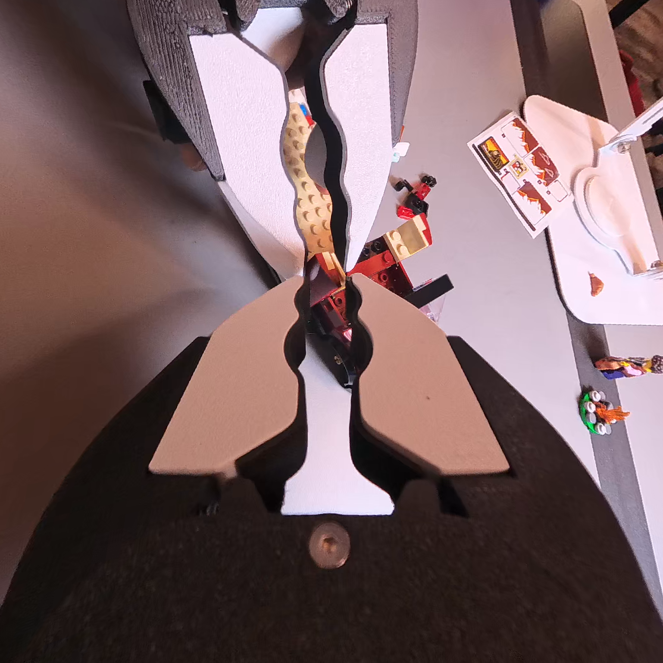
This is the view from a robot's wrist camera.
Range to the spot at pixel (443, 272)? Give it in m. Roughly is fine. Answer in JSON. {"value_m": 0.24}
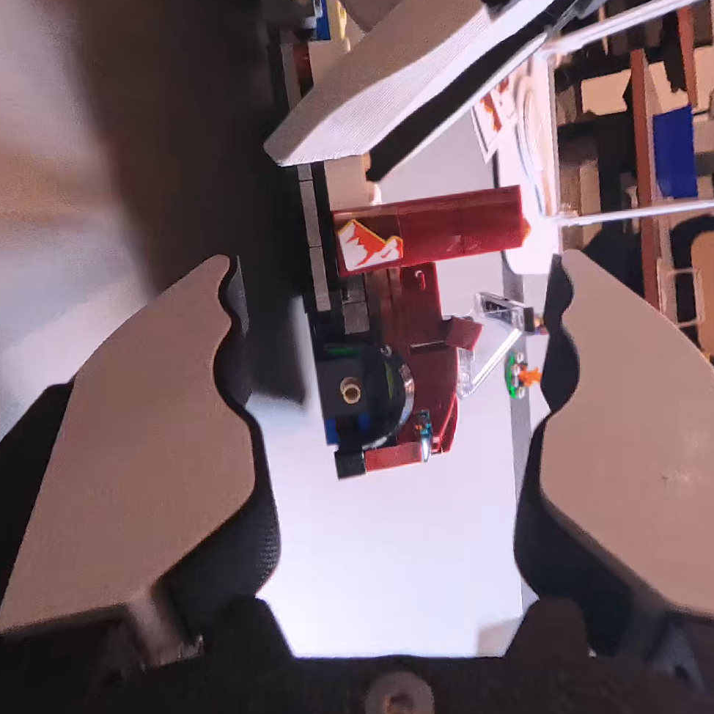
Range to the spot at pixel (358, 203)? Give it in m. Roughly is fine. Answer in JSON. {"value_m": 0.15}
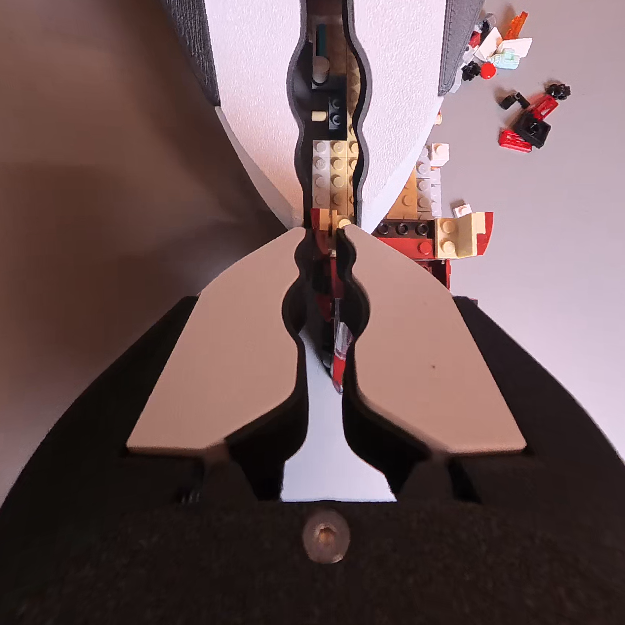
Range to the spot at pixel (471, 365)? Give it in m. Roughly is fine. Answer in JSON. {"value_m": 0.08}
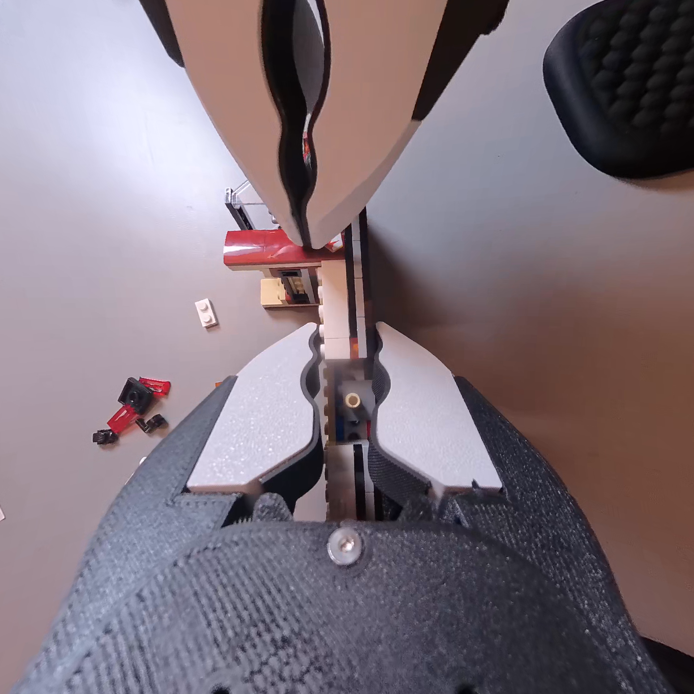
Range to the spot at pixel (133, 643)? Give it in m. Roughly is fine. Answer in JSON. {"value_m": 0.04}
